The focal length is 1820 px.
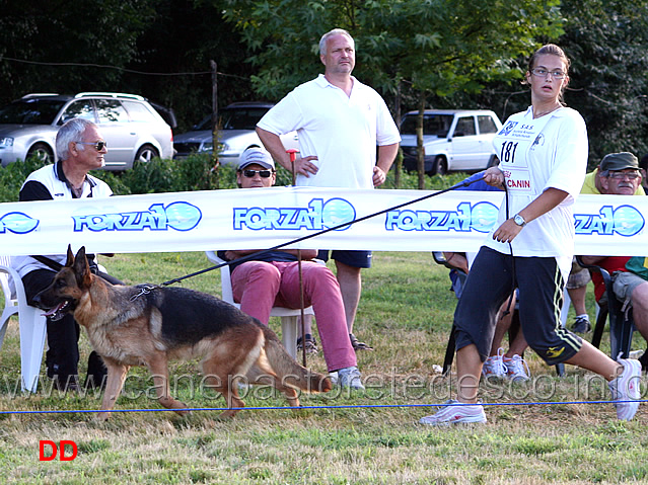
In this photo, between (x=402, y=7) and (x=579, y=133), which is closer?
(x=579, y=133)

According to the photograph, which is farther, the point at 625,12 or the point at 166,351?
the point at 625,12

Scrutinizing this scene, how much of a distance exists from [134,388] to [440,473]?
4153 millimetres

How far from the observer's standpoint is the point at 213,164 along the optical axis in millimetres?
29282

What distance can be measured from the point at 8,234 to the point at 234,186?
59.6 ft

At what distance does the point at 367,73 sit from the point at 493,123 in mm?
19206

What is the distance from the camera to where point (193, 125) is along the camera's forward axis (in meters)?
51.0

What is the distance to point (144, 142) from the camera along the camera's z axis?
119 ft

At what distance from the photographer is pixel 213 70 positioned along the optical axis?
3048 centimetres

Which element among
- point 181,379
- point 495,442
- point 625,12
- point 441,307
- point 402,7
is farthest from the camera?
point 625,12

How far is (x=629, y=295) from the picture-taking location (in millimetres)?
11781

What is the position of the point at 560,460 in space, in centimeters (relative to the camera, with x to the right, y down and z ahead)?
(106, 98, 818)

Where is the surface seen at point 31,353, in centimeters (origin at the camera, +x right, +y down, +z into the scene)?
(-181, 69, 1127)

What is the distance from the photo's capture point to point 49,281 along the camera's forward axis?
1129 centimetres

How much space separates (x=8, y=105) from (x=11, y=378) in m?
24.1

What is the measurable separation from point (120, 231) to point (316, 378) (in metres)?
2.48

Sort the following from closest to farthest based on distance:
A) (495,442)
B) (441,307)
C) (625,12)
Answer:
1. (495,442)
2. (441,307)
3. (625,12)

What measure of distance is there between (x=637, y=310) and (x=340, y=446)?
357 centimetres

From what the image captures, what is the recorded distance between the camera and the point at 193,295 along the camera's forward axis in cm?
1026

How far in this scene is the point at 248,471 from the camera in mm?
7883

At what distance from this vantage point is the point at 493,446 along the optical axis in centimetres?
861

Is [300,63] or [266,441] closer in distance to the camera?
[266,441]

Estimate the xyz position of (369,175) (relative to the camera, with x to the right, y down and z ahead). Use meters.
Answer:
(0.32, -0.48, 12.94)
